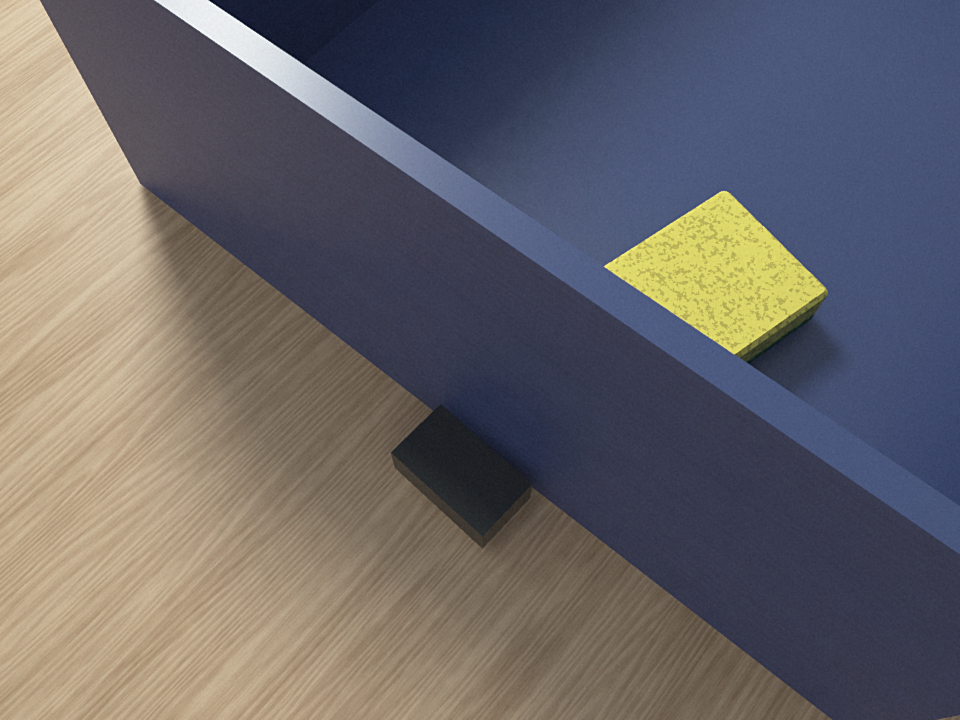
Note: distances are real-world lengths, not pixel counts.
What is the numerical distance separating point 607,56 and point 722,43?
0.205 feet

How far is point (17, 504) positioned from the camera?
389 mm

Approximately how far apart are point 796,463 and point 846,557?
0.126ft

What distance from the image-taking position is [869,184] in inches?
17.95

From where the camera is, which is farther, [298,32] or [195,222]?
[298,32]

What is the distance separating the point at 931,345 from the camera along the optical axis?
0.418 m

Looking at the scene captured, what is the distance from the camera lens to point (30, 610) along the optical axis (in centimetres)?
37.0

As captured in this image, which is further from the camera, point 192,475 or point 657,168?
point 657,168

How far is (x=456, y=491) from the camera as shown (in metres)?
0.372

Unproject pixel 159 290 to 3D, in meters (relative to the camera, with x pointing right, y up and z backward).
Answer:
(-0.150, 0.032, -0.434)

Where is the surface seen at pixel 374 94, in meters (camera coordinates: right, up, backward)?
(-0.055, 0.138, -0.481)

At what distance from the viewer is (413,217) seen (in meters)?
0.272

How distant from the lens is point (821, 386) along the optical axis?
40.9cm

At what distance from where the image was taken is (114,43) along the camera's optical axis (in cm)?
33.5

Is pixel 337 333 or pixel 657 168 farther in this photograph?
pixel 657 168

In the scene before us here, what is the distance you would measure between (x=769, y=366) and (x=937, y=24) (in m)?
0.236

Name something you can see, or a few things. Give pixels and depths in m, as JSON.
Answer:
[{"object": "block", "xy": [461, 475], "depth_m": 0.375}]

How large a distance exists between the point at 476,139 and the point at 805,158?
0.164 meters
